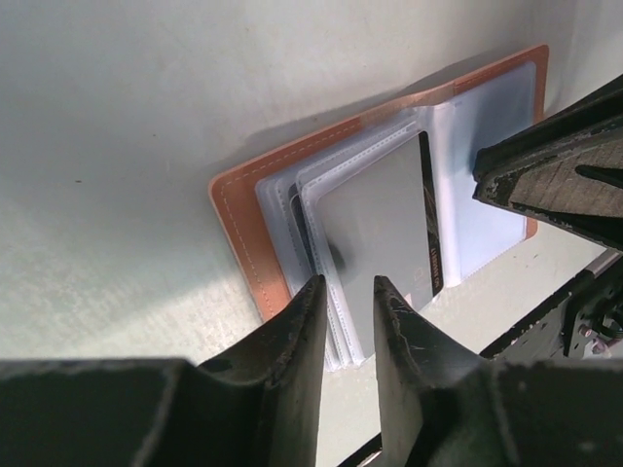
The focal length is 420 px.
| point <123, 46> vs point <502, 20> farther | point <502, 20> |
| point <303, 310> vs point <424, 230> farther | point <424, 230> |
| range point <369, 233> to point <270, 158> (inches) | 2 |
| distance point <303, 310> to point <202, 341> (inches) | 3 |
